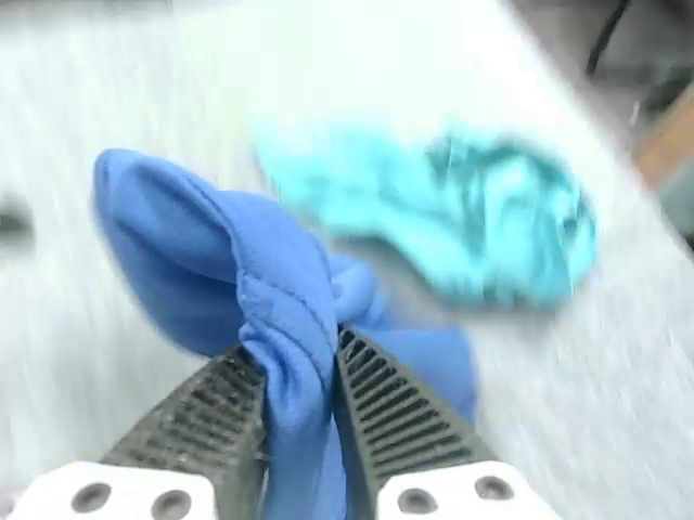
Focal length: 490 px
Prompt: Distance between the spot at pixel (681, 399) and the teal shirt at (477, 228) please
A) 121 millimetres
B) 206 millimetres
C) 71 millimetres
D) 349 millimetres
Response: B

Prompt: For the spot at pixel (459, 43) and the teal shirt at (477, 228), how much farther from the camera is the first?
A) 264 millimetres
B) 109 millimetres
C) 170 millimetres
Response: C

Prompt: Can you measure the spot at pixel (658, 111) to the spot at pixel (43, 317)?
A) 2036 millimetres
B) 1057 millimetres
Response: A

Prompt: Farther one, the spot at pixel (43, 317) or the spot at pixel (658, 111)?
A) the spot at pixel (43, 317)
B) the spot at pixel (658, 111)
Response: B

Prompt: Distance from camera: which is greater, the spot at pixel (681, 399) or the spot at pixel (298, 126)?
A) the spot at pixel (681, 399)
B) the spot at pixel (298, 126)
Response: B

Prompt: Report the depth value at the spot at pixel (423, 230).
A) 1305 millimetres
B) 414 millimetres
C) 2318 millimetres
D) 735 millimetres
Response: B

